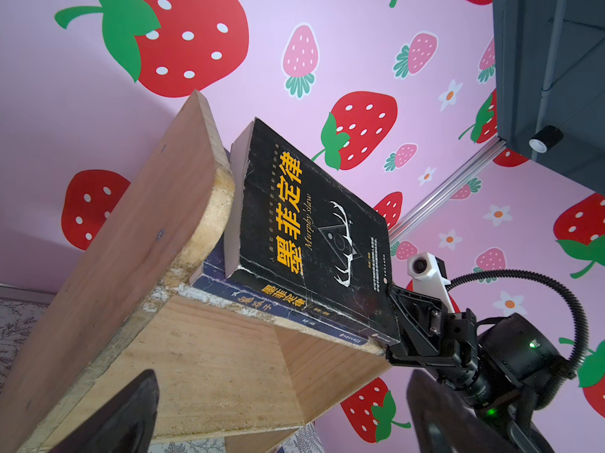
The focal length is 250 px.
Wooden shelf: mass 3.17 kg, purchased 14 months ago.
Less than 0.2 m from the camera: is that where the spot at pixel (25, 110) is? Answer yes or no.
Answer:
no
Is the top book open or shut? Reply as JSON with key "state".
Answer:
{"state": "shut"}
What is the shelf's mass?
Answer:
3.17 kg
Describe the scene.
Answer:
Books lie on top of a wooden shelf unit that looks tilted in the view, against a pink wall covered with strawberries and flowers. A black robotic arm with a cable reaches in from the right, and dark gripper fingers show at the bottom edge.
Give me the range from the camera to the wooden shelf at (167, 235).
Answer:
0.150 m
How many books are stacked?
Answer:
Two books
